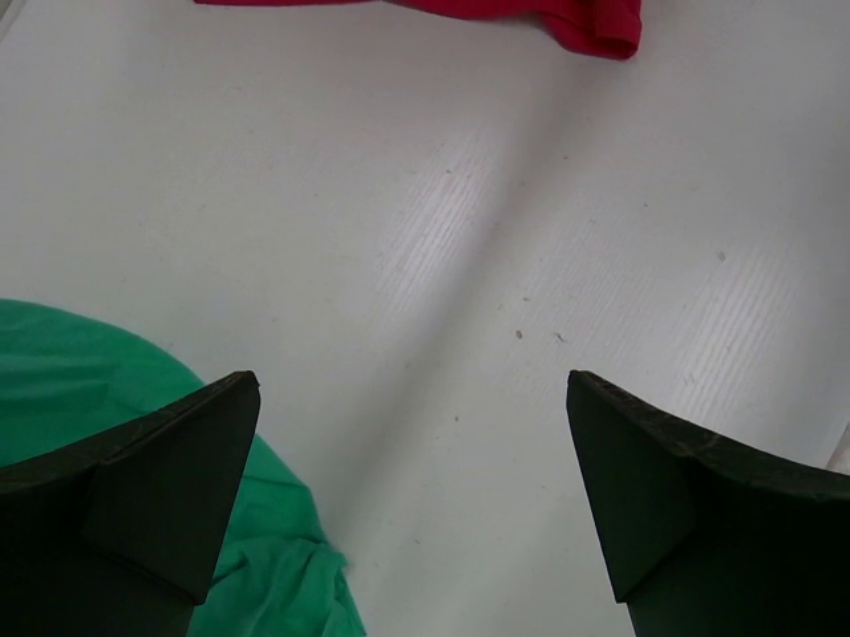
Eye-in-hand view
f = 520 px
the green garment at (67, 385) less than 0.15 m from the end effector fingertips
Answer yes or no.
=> No.
